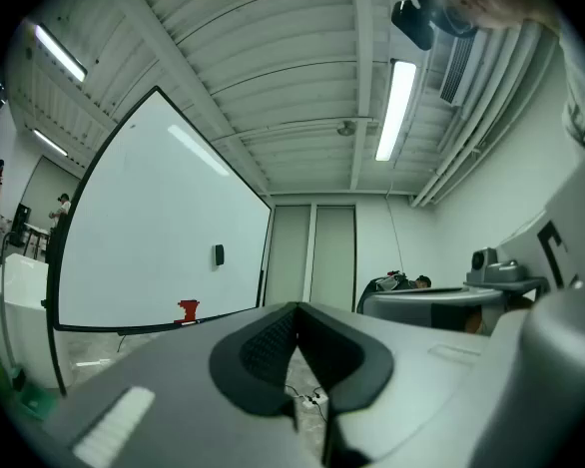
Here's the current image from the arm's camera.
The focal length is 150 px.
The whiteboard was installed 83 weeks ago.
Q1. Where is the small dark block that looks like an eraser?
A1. It is on the surface of the whiteboard.

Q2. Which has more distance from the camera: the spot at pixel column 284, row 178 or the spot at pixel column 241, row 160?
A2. The spot at pixel column 284, row 178.

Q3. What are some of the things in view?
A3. Whiteboard, ceiling lights, pipes, people, black gripper

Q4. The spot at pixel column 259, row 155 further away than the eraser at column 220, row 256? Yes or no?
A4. Yes.

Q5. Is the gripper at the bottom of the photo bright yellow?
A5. No, the gripper is black.

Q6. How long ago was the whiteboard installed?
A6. 83 weeks ago

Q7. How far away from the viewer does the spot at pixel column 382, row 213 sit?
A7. 7.3 feet.

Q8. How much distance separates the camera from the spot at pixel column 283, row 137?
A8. 5.7 feet.

